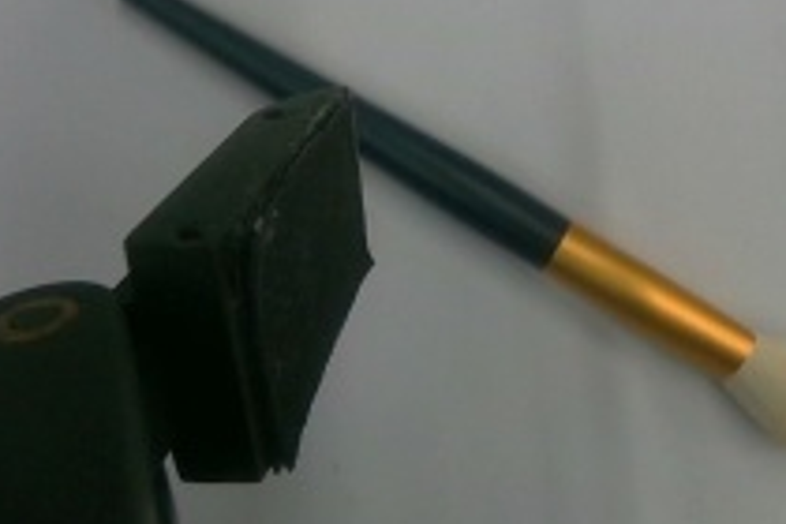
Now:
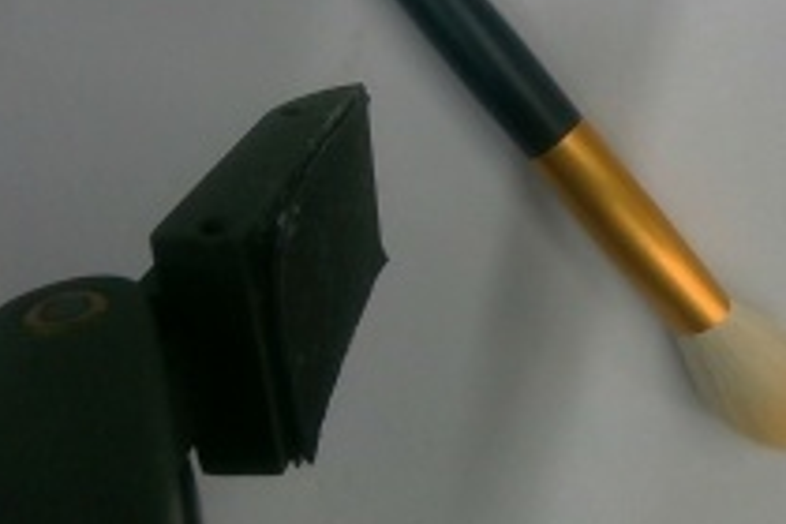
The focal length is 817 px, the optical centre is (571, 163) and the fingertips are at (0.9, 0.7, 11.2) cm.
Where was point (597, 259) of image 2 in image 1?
[623, 334]
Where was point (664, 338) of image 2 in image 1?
[709, 386]
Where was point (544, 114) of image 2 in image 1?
[538, 227]
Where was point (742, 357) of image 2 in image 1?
[785, 378]
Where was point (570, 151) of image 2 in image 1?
[572, 251]
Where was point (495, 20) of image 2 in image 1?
[473, 166]
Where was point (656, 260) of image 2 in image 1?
[675, 316]
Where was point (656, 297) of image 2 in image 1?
[687, 350]
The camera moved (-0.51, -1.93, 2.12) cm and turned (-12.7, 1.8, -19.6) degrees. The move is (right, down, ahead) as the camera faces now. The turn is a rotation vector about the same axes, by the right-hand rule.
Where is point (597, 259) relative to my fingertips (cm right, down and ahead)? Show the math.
Same point in image 1: (623, 334)
Lens distortion: small
With the camera's turn undone = (623, 334) rotated by (12.7, -1.8, 19.6) degrees = (568, 157)
Shift in y = 157 - 259 = -102 px
Pixels from centre = 157 - 163 = -6 px
Depth = (focal length * move down - pixels from centre * move ahead) / shift = (817 * (-1.93) - (-6) * 2.12) / (-102) = (-1576.81 - (-12.72)) / (-102) = -1564.09 / (-102) = 15.3 cm
Right of the camera = (x - centre x) * depth / focal length = (597 - 571) * 15.3 / 817 = 0.5 cm
Down from the camera = (y - centre y) * depth / focal length = (259 - 163) * 15.3 / 817 = 1.8 cm
Offset = (right, down, depth) - fingertips = (0.5, 1.8, 15.3) - (0.9, 0.7, 11.2) = (-0.4, 1.1, 4.1) cm
Between the fingers? no
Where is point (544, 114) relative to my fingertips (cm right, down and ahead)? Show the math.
Same point in image 1: (538, 227)
Lens distortion: small
With the camera's turn undone = (538, 227) rotated by (12.7, -1.8, 19.6) degrees = (523, 29)
Shift in y = 29 - 114 = -85 px
Pixels from centre = 29 - 163 = -134 px
Depth = (focal length * move down - pixels from centre * move ahead) / shift = (817 * (-1.93) - (-134) * 2.12) / (-85) = (-1576.81 - (-284.08)) / (-85) = -1292.73 / (-85) = 15.2 cm
Right of the camera = (x - centre x) * depth / focal length = (544 - 571) * 15.2 / 817 = -0.5 cm
Down from the camera = (y - centre y) * depth / focal length = (114 - 163) * 15.2 / 817 = -0.9 cm
Offset = (right, down, depth) - fingertips = (-0.5, -0.9, 15.2) - (0.9, 0.7, 11.2) = (-1.4, -1.6, 4.0) cm
Between the fingers? no
